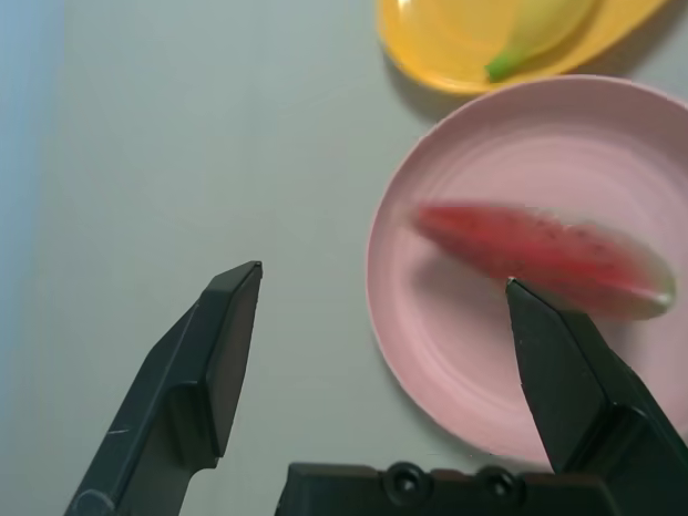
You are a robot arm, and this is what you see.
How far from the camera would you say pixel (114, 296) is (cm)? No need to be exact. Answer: Roughly 53 cm.
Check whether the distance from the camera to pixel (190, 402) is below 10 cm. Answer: yep
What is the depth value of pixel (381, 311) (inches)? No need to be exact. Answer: About 11 in from the camera.
